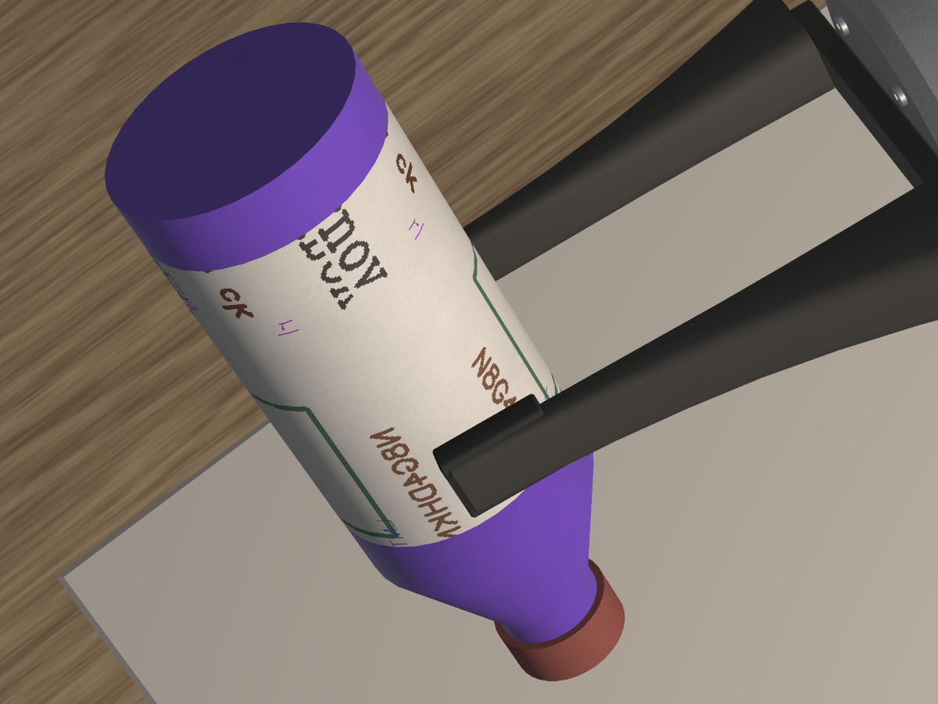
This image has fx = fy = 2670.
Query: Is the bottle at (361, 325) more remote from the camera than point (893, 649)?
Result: no
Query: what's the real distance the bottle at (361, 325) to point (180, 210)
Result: around 47 mm
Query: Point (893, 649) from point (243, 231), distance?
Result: around 388 mm
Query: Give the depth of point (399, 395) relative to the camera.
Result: around 576 mm
